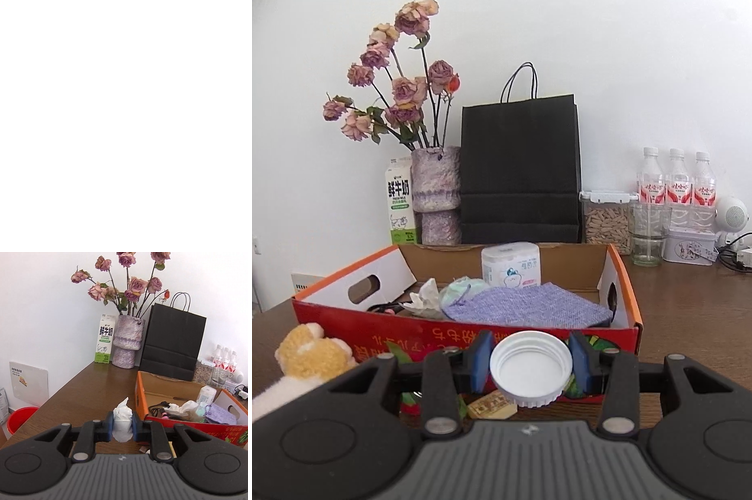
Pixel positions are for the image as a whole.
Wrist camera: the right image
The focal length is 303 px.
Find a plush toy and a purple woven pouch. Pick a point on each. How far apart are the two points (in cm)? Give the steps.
Plush toy: pixel (308, 362), depth ≈ 16.8 cm
Purple woven pouch: pixel (531, 307), depth ≈ 29.4 cm
Difference in the image plane ≈ 16.6 cm
Depth difference = 29.4 - 16.8 = 12.6 cm
Straight-line distance = sqrt(difference in the image plane^2 + depth difference^2) = sqrt(16.6^2 + 12.6^2) = 20.8 cm
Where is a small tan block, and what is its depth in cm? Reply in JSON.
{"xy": [492, 409], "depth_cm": 19.7}
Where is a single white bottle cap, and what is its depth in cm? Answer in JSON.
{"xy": [531, 368], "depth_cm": 11.9}
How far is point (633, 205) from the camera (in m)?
0.551
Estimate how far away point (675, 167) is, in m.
0.575
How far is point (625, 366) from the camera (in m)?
0.083
